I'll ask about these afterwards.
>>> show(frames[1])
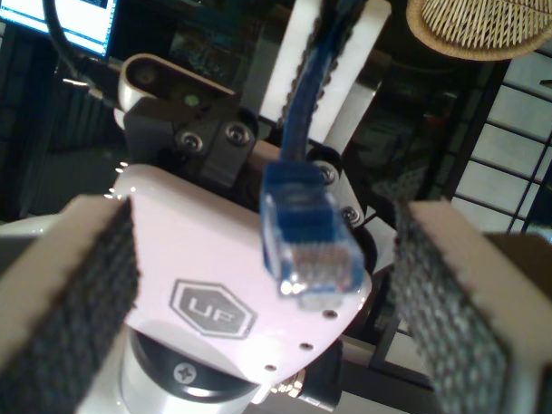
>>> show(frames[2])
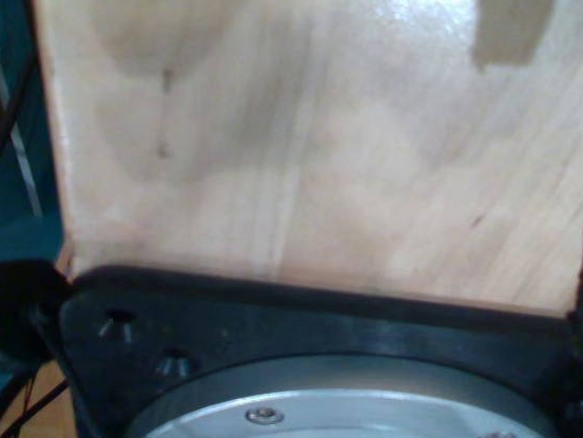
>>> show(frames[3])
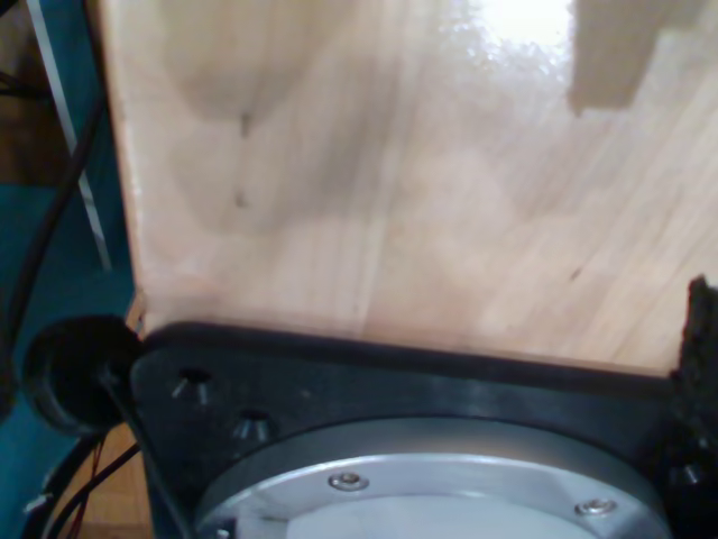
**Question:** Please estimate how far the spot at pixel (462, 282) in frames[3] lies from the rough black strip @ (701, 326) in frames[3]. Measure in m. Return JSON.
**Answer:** {"value_m": 0.04}

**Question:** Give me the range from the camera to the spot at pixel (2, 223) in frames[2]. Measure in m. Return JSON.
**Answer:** {"value_m": 0.94}

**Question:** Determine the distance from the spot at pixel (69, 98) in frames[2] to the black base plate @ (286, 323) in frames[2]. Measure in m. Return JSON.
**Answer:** {"value_m": 0.06}

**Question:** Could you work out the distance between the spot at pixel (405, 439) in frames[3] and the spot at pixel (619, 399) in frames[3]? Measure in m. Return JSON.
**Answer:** {"value_m": 0.04}

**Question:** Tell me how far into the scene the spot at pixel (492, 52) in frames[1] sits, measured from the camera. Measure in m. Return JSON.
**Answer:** {"value_m": 2.13}

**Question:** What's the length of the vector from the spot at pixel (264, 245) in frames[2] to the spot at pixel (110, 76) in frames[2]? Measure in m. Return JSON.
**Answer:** {"value_m": 0.04}

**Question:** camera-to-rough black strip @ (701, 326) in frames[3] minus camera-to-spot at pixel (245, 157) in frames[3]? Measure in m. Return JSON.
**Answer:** {"value_m": 0.02}

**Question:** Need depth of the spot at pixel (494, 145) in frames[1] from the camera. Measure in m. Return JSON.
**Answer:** {"value_m": 2.36}

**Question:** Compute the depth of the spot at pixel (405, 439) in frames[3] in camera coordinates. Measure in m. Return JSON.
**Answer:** {"value_m": 0.13}

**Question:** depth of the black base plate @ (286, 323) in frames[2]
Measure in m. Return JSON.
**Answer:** {"value_m": 0.13}

